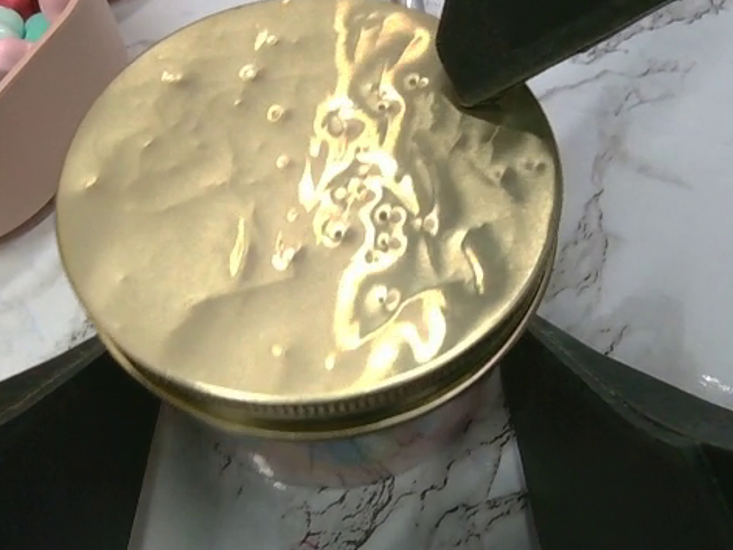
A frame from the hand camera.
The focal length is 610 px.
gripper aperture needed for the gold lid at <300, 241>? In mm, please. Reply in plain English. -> The width across the gold lid at <300, 241> works out to 79 millimeters.
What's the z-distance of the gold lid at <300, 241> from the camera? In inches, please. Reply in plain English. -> The distance from the camera to the gold lid at <300, 241> is 3.6 inches.
